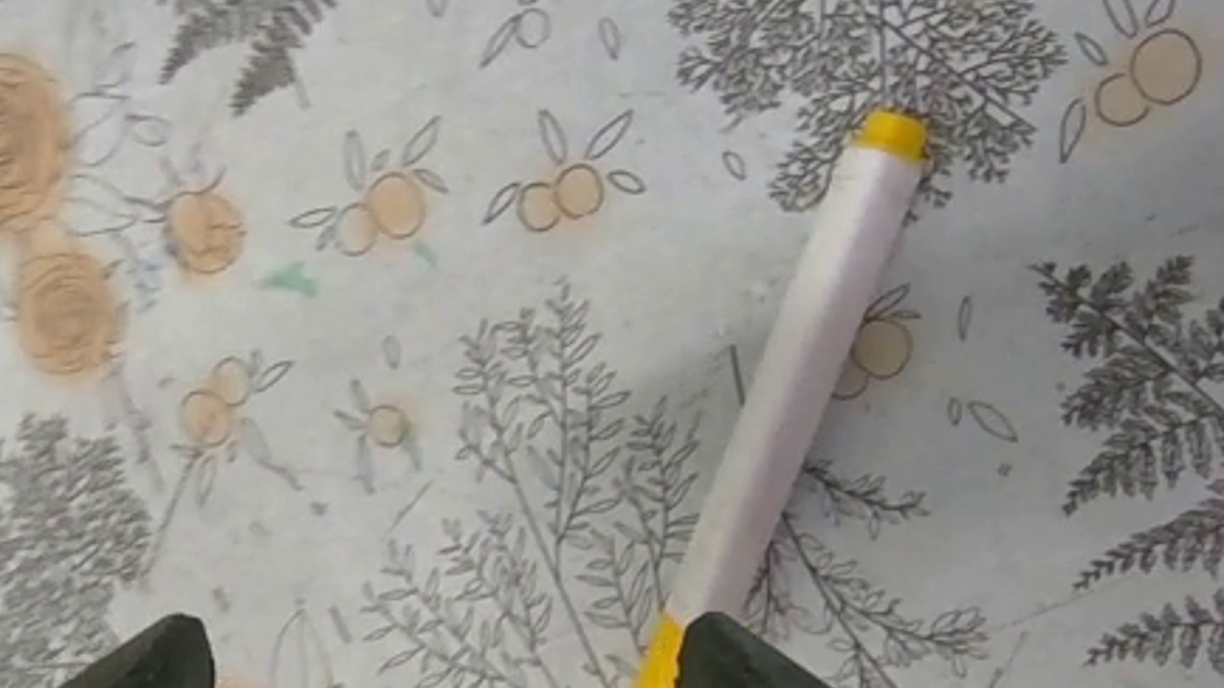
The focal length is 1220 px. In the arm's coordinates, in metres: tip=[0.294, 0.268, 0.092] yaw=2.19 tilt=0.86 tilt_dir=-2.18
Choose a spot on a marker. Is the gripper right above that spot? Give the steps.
Marker: pixel (881, 167)
Going straight down, the gripper lands at: (617, 553)
Offset right in the image ~ 0.046 m
Offset up in the image ~ 0.066 m
Image right, in the arm's axes = (cos(yaw), sin(yaw)) = (cos(2.19), sin(2.19)) = (-0.580, 0.814)
Image up, in the arm's axes = (-sin(yaw), cos(yaw)) = (-0.814, -0.580)
Move = offset right * image right + offset up * image up = 0.046 * (-0.580, 0.814) + 0.066 * (-0.814, -0.580) = (-0.080, -0.001) m
Target = tip + move = (0.294, 0.268) + (-0.080, -0.001) = (0.214, 0.267) m
Distance to move = sqrt((-0.080)**2 + (-0.001)**2) = 0.080 m
Lined up (within 0.02 m)? 0.080 >= 0.02, so no
